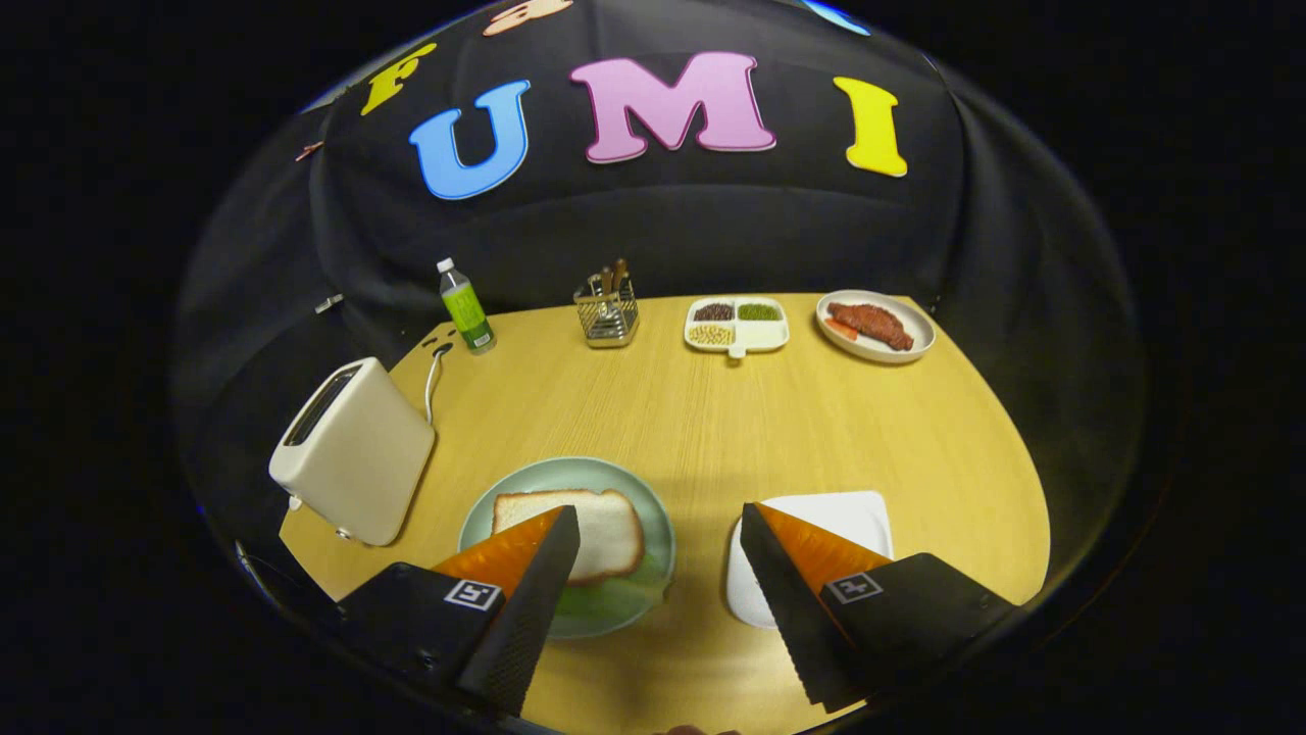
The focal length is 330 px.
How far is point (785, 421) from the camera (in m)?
0.354
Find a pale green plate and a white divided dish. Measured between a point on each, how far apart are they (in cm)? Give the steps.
Pale green plate: pixel (600, 608), depth ≈ 19.2 cm
White divided dish: pixel (759, 335), depth ≈ 47.2 cm
Offset across the image ≈ 33.2 cm
Depth offset = 47.2 − 19.2 = 28.0 cm
Total distance = √(offset across the image² + depth offset²) = √(33.2² + 28.0²) = 43.4 cm
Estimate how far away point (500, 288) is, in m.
0.716
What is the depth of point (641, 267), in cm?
66.2
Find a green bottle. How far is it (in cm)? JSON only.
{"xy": [455, 287], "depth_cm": 50.7}
